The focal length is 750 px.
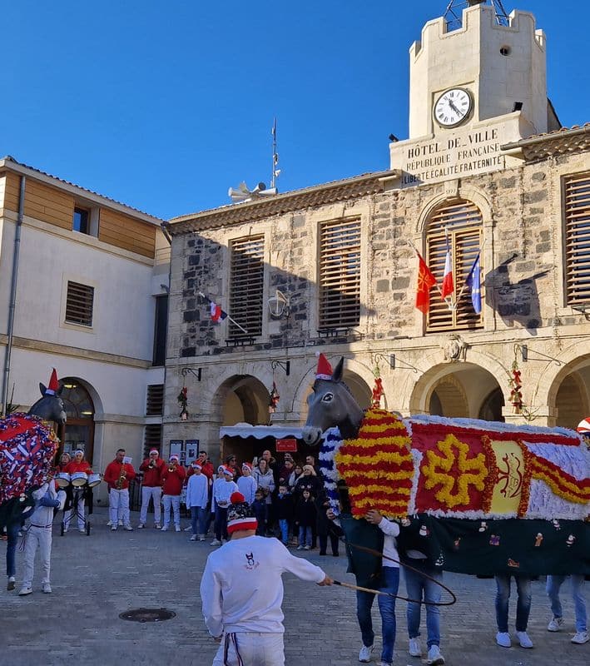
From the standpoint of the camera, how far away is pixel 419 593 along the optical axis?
682cm

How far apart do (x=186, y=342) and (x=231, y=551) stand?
17.6 metres

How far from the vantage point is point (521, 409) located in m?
16.1

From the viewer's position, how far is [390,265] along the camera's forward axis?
18562mm

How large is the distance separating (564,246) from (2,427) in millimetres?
12304

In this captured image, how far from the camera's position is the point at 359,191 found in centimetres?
1936

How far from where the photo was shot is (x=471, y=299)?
17.2 m

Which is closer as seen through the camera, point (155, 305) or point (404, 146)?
point (404, 146)

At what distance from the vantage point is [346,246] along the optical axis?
1958 cm

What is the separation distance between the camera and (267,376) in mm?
20188

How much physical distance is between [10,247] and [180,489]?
8.45 metres

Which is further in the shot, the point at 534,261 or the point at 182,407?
the point at 182,407

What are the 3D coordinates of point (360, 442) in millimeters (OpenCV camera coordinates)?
(611, 1016, 6930)

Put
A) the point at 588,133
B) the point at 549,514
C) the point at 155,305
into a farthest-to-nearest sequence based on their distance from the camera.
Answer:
the point at 155,305
the point at 588,133
the point at 549,514

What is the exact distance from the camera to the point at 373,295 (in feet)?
61.2

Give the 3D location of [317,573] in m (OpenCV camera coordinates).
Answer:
(0.14, 1.54, 4.79)

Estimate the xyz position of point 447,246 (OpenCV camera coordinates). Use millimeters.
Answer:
(3598, -2054, 17625)

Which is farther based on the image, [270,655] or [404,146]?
[404,146]

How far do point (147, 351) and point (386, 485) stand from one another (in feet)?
59.6

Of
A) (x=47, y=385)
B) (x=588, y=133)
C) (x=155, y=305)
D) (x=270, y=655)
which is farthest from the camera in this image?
(x=155, y=305)

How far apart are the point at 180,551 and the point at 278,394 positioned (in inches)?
276

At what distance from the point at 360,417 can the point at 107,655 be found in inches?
122

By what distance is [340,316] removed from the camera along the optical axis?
19.3 metres
